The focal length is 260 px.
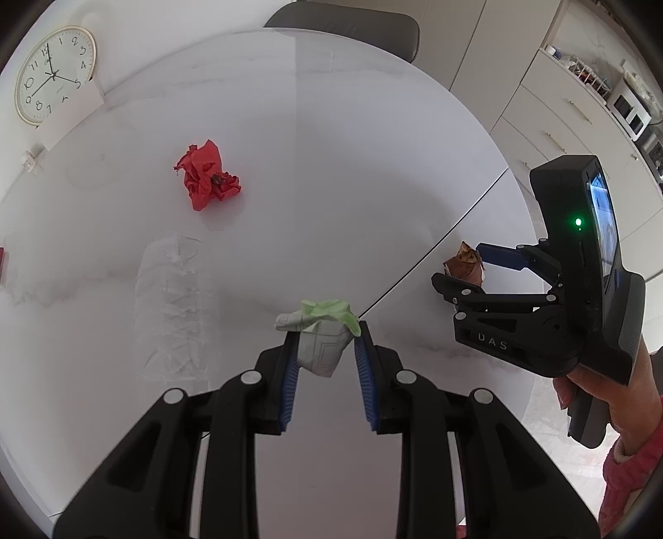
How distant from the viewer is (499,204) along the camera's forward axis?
10.34 inches

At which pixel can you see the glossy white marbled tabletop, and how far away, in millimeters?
(332, 166), 255 millimeters

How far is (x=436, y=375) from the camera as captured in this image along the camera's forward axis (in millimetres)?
185

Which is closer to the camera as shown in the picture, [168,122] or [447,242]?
[447,242]

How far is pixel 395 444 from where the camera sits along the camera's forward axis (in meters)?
0.162

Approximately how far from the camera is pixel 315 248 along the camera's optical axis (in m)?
0.218

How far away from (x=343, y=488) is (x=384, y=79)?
554 millimetres

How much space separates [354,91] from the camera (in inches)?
12.68

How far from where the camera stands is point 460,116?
13.07 inches

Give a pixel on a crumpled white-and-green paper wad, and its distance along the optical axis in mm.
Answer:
[321,332], 107 mm

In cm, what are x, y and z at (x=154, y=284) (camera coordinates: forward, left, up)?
(13.5, 10.9, -0.9)

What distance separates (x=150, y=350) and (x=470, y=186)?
1.155ft

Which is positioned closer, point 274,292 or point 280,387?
point 280,387

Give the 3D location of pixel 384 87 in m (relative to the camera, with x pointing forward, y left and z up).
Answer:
(0.338, -0.096, 0.304)

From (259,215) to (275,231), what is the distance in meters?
0.023

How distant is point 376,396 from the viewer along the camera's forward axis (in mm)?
72

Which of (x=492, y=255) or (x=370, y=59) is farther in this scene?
(x=370, y=59)

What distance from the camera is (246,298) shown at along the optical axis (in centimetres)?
19.7

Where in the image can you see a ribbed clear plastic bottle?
(170, 307)

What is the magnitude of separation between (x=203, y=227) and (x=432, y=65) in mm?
1921

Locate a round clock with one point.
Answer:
[54,75]
